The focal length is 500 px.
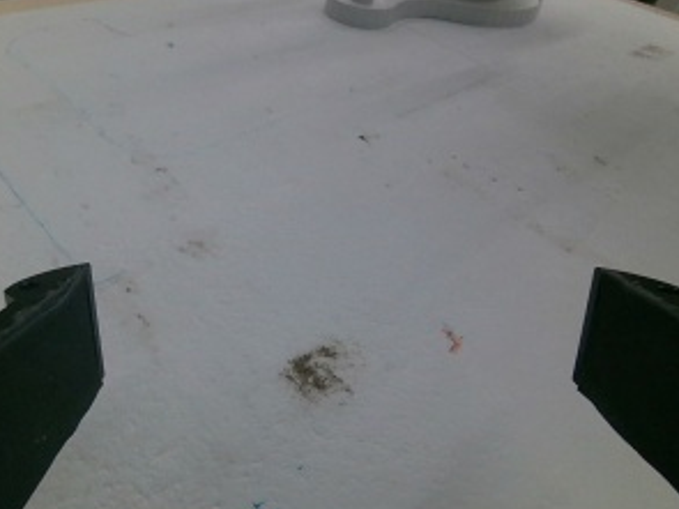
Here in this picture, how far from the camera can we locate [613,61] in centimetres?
45.9

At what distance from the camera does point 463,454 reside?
162 millimetres

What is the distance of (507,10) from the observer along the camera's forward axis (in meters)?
0.467

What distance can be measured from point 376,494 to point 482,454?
39 millimetres

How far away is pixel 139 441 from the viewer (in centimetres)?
14.2

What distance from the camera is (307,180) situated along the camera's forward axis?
24.9 cm

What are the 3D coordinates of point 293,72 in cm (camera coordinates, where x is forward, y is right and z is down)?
(33.5, -3.2, -12.2)

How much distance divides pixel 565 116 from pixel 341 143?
0.571ft

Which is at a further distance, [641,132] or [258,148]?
[641,132]

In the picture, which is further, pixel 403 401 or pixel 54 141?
pixel 54 141

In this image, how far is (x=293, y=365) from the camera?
17.2cm

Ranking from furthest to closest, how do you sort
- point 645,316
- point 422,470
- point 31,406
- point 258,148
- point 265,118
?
point 265,118 → point 258,148 → point 422,470 → point 645,316 → point 31,406

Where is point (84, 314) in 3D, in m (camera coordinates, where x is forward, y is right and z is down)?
(0.083, -0.045, 0.011)

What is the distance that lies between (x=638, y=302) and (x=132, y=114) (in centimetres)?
25.5

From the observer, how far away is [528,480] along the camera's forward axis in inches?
6.33

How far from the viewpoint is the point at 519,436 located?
17.1cm

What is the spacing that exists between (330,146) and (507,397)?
0.519 ft

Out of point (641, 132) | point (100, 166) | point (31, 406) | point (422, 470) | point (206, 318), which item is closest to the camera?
point (31, 406)

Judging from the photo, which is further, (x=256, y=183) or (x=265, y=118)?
(x=265, y=118)

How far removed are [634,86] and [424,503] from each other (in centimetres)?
40.1

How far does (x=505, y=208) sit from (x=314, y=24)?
0.236 meters

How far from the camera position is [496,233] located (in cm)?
24.7

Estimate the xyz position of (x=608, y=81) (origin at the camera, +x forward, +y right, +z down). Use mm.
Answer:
(421, 212, -138)
